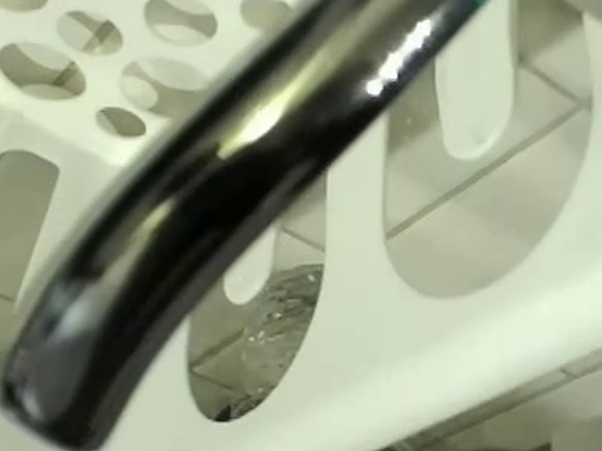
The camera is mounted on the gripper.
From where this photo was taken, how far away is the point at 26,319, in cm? 12
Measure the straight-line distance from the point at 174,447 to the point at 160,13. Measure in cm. 11
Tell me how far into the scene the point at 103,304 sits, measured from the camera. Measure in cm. 11
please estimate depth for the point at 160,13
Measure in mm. 310
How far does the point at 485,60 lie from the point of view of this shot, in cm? 25
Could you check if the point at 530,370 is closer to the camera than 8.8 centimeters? no
